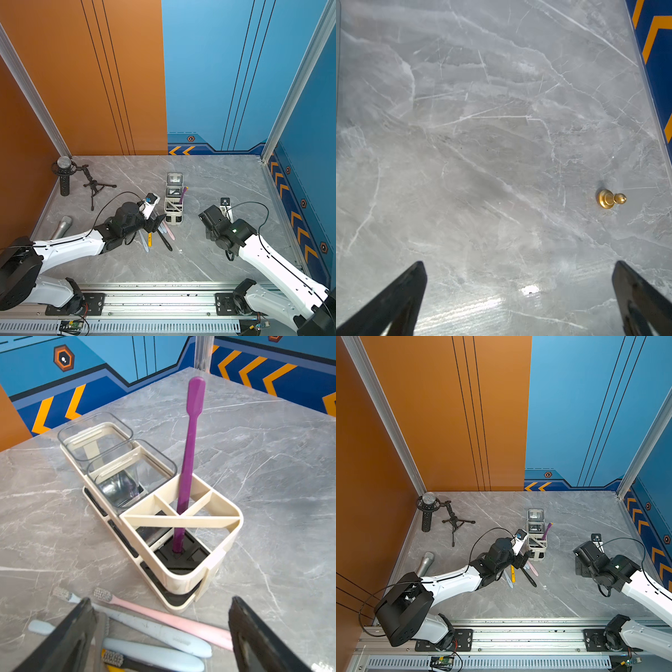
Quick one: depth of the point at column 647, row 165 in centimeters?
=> 28.4 cm
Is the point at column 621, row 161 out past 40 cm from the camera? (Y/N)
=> N
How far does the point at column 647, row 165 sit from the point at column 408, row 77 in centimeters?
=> 37.1 cm
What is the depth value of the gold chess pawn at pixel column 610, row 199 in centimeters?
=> 25.0 cm
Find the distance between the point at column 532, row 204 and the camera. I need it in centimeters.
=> 24.9 cm
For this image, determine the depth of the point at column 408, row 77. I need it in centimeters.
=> 25.6 cm
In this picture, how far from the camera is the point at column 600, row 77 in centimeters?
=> 30.0 cm
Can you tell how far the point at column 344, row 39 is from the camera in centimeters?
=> 25.3 cm
